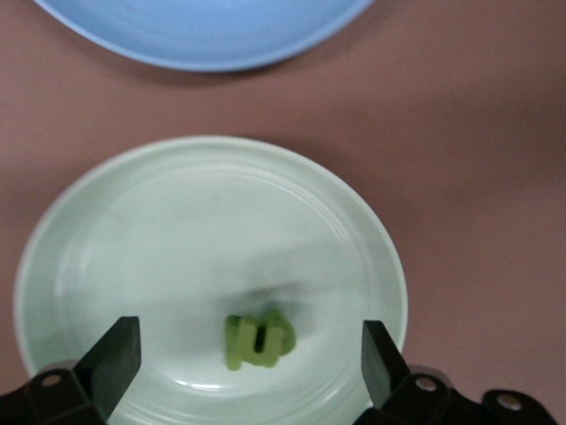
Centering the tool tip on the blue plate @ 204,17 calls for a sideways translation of 2.1 cm to the left.
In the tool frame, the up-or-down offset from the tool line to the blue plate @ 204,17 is 14.0 cm up.
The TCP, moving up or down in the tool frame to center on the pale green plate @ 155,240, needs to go 3.5 cm up.
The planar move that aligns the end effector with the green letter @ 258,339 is 0.1 cm to the right and 1.9 cm down.
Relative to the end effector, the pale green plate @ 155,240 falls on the left.
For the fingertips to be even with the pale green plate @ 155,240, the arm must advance 3.8 cm.
